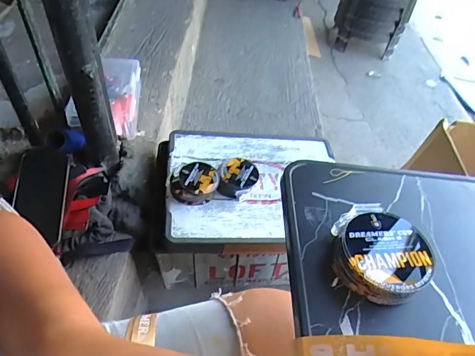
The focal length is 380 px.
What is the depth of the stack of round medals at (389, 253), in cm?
31.7
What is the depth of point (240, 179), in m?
0.724
